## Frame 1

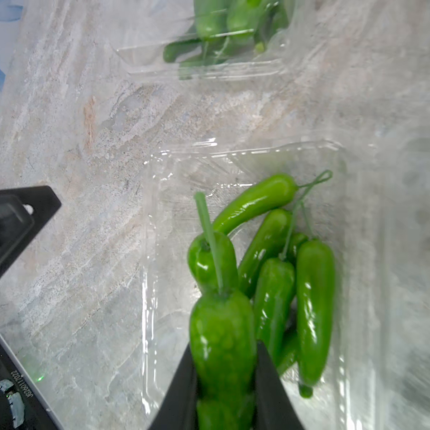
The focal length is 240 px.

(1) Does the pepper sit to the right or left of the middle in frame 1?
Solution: Right.
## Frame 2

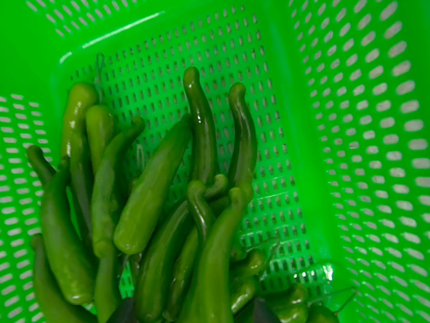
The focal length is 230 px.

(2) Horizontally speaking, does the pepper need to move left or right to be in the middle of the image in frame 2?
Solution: Right.
